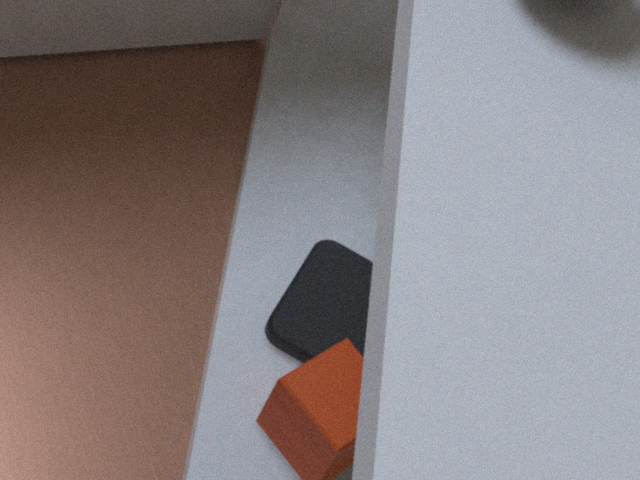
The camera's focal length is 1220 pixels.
I'd like to know the distance between the block at (317, 413) and point (132, 479).
A: 6.0 centimeters
B: 8.6 centimeters
-> B
Seen from the camera, which is farther off, the block at (317, 413) or point (384, 33)?
A: the block at (317, 413)
B: point (384, 33)
-> B
How far is point (147, 29) from where the picture was taken?
A: 64.9 centimeters
B: 31.0 centimeters
C: 284.8 centimeters
D: 136.0 centimeters
-> A
What is the depth value of point (269, 384)?
A: 111.4 centimeters
B: 54.5 centimeters
-> B
What distance separates point (258, 248) from the camera?
A: 110.0 centimeters
B: 58.8 centimeters
-> B
